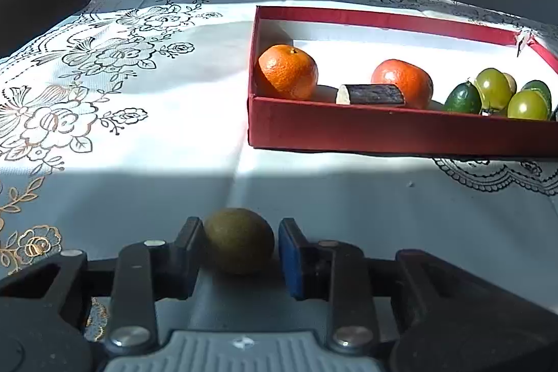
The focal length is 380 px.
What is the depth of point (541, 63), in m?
0.314
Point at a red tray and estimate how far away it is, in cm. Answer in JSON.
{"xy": [432, 131], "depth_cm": 20.5}
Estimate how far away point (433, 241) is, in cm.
16.3
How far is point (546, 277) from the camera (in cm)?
13.4
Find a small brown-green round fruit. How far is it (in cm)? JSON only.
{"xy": [239, 241], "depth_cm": 14.2}
